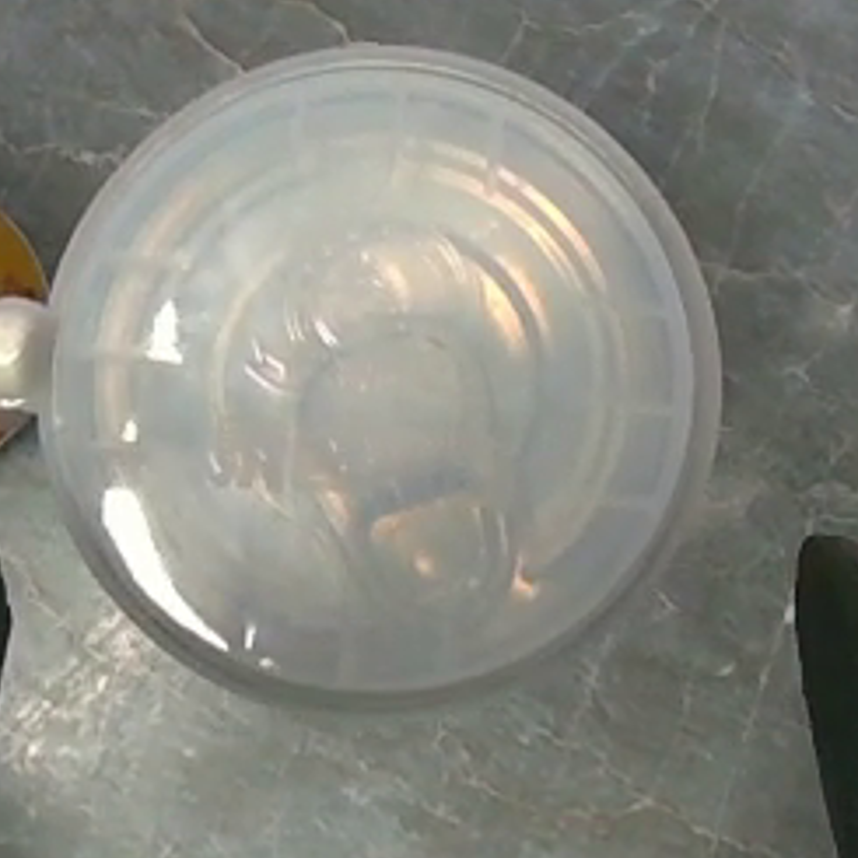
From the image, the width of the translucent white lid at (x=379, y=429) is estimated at 64 mm.
